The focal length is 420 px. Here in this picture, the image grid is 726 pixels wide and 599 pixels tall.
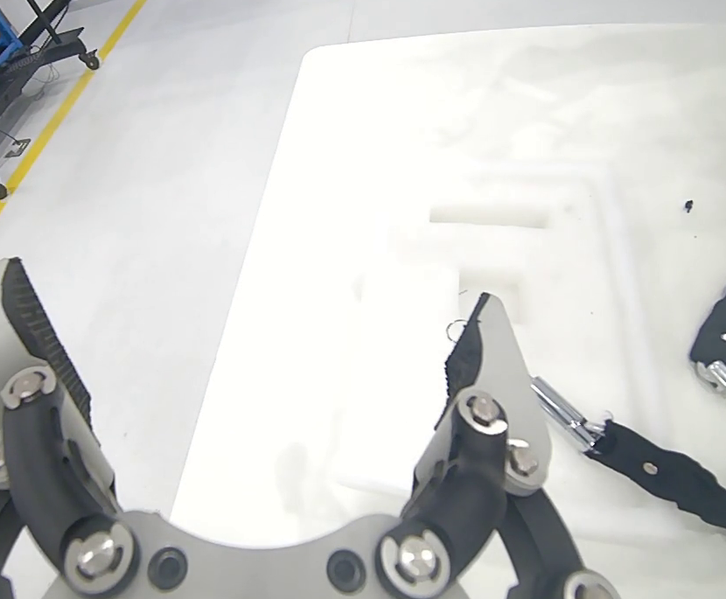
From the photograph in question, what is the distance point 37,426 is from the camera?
0.222ft

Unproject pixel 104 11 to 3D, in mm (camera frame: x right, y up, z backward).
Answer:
(-1685, 1943, -2346)

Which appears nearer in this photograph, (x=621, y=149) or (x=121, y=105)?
(x=621, y=149)

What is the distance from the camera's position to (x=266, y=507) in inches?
11.90

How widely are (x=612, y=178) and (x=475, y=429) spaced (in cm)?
46.0

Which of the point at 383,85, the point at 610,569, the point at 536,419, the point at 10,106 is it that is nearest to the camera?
the point at 536,419

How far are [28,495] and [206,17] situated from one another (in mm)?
2632

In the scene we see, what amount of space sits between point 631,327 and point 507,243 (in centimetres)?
10.6

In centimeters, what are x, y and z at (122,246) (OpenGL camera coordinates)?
(-79.6, 17.6, -126.3)

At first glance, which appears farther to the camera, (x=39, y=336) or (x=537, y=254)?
(x=537, y=254)

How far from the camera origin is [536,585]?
0.264ft

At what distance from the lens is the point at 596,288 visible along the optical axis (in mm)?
358

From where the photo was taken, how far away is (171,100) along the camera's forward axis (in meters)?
1.664

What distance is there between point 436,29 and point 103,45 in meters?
1.871

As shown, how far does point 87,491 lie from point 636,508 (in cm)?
30.9

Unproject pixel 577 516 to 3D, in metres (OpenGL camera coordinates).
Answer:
(0.124, -0.126, -0.278)

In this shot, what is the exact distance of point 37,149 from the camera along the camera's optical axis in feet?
5.346

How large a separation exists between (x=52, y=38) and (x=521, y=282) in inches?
124.22

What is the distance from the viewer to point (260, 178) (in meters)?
1.355

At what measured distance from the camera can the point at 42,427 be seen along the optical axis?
0.068m

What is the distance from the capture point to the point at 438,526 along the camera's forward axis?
0.072m

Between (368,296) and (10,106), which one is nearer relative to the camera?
(368,296)

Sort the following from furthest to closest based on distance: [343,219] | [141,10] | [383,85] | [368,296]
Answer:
[141,10] → [383,85] → [343,219] → [368,296]
